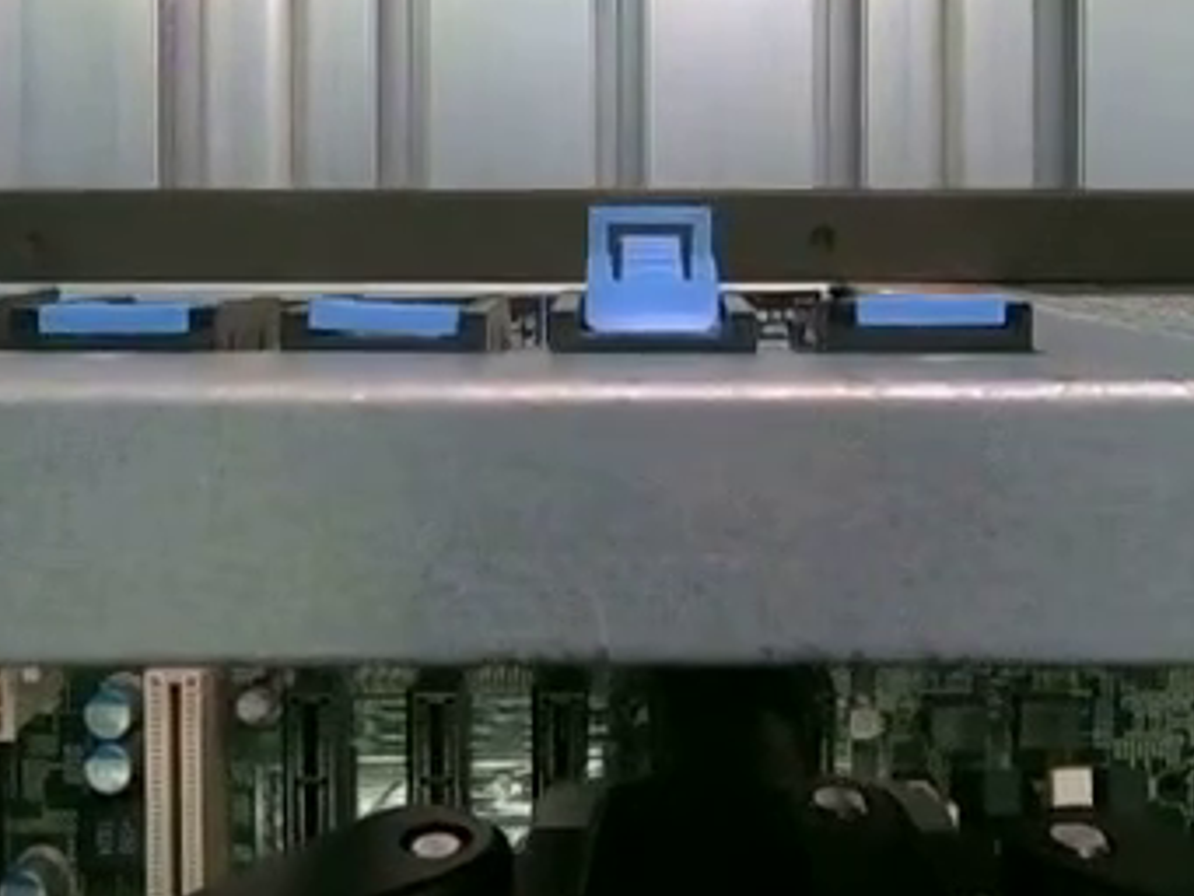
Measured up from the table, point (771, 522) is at 16.9 centimeters.
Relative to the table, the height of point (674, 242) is 13.0 centimeters.
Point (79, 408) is 16.8 centimeters above the table.
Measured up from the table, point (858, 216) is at 1.6 centimeters.
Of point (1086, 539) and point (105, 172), point (105, 172) is lower.
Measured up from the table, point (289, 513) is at 16.9 centimeters.
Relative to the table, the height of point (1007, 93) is 0.0 centimeters.
